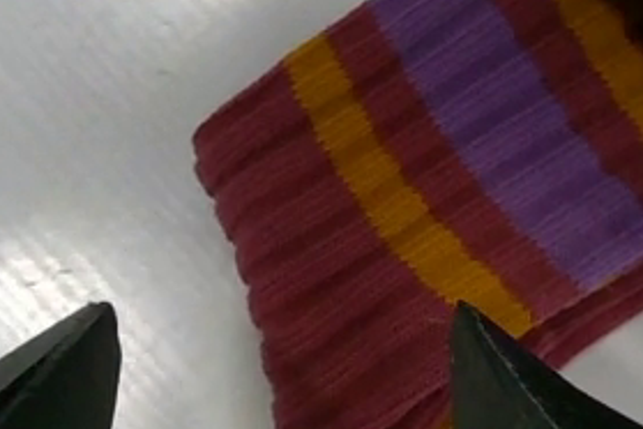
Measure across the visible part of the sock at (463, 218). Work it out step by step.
Physical span ≈ 8.7 cm
Edges: (317, 37), (573, 354)
Span in pixels = √((573 − 317)² + (354 − 37)²) = 407 px
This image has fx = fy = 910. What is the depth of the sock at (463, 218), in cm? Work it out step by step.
Distance from the camera = focal length × physical span ÷ span in pixels = 910 × 8.7 ÷ 407 = 19.5 cm
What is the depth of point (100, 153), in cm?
21.1
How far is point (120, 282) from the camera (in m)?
0.208
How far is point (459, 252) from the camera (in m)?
0.181
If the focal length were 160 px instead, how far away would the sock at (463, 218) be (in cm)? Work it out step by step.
Distance from the camera = focal length × physical span ÷ span in pixels = 160 × 8.7 ÷ 407 = 3.4 cm
